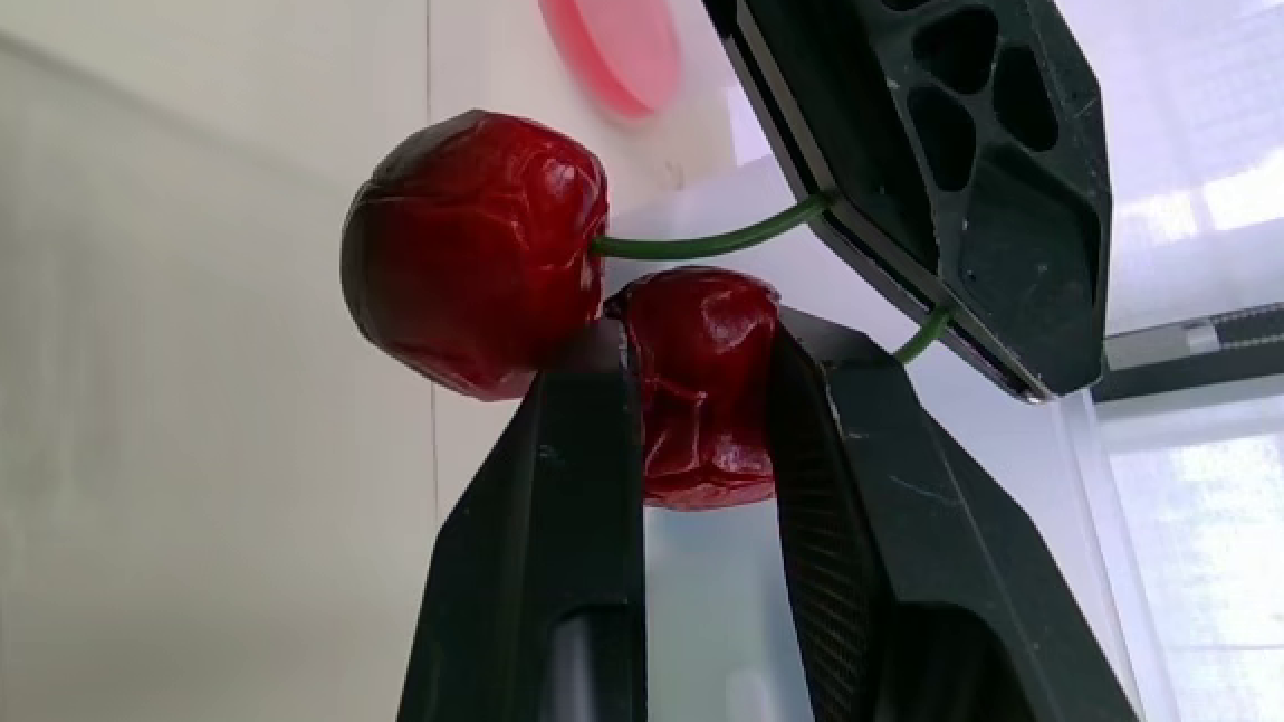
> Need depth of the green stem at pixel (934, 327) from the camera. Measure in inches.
Approximately 3.4in
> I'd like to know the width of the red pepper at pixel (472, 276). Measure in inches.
Approximately 1.2in
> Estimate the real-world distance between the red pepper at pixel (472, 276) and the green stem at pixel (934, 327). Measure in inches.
Approximately 1.9in
